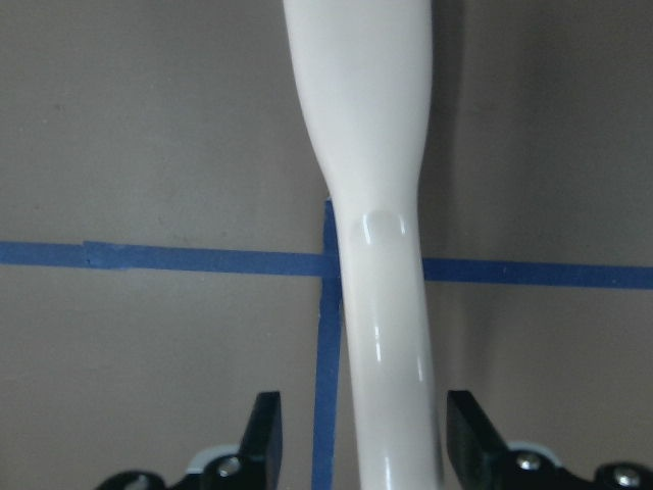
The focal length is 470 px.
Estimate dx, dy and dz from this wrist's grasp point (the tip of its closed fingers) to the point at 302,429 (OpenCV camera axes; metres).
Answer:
(-0.024, 0.025, 0.055)

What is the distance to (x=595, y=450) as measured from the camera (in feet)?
0.723

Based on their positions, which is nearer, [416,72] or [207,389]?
[416,72]

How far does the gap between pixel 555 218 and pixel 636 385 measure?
0.090 m

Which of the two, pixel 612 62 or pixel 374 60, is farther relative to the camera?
pixel 612 62

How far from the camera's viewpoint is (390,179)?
0.130 meters

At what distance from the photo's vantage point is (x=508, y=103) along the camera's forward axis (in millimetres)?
177

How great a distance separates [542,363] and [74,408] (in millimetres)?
210

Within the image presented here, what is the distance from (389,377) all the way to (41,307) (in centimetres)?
15.4

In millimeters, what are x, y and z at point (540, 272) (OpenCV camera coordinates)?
(86, 13, 195)

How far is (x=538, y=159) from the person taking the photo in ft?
0.600

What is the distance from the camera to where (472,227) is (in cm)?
19.0

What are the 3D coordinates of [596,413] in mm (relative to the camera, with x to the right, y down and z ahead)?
(121, 79, 215)

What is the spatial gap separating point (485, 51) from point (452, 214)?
6.1 cm

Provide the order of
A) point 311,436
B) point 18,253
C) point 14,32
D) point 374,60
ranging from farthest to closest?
point 311,436
point 18,253
point 14,32
point 374,60

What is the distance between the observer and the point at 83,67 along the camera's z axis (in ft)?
0.564

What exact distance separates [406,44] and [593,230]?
119 mm

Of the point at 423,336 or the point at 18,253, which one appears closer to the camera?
the point at 423,336

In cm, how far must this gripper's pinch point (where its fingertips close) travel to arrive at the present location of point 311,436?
6.7

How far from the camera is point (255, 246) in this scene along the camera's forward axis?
191 millimetres

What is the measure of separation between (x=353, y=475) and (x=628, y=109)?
0.195m

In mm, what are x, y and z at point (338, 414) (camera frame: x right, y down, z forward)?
(3, 78, 214)

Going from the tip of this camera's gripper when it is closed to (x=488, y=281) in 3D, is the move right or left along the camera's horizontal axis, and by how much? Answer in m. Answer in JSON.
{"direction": "right", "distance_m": 0.054}

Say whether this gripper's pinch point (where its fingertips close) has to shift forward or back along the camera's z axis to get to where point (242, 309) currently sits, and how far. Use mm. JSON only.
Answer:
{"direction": "forward", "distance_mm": 39}

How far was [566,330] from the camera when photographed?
0.666 feet

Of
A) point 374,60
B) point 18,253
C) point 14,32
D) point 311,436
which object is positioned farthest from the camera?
point 311,436

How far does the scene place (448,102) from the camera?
0.579 ft
